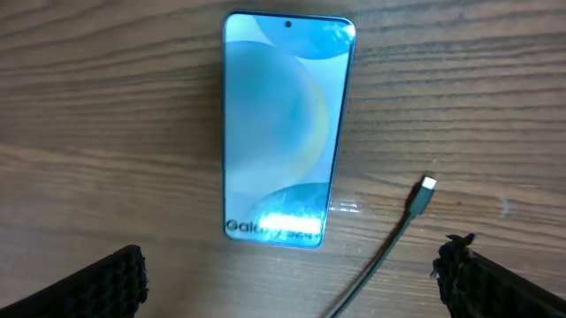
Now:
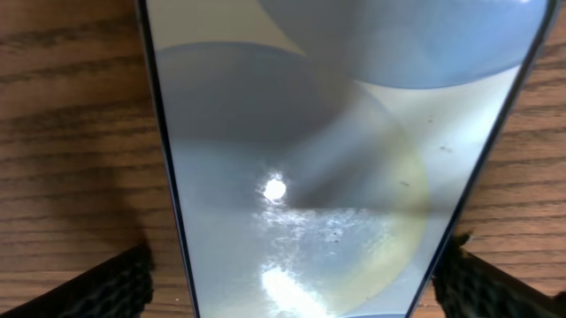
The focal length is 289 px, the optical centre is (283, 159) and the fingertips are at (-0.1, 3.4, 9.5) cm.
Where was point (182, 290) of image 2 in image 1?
[216, 171]
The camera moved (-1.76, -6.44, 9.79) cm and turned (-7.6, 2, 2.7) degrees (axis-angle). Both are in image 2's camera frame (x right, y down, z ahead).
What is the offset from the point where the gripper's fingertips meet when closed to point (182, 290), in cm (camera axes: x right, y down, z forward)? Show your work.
Match in image 1: (216, 171)
Lens distortion: small
With the camera's turn undone = (216, 171) rotated by (7.6, -2, -2.7) degrees = (205, 136)
Shift in y = 136 - 290 = -154 px
Pixels from centre = 136 - 159 = -23 px
Depth = (focal length · move down - pixels from centre · move ahead) / shift = (289 · (-6.44) - (-23) · 9.79) / (-154) = (-1861.16 - (-225.17)) / (-154) = -1635.99 / (-154) = 10.6 cm
Right of the camera = (x - centre x) · depth / focal length = (182 - 283) · 10.6 / 289 = -3.7 cm
Down from the camera = (y - centre y) · depth / focal length = (290 - 159) · 10.6 / 289 = 4.8 cm
Offset = (right, down, depth) - fingertips = (-3.7, 4.8, 10.6) - (-0.1, 3.4, 9.5) = (-3.6, 1.4, 1.1) cm
If I closed now, would that point be between the fingertips? no
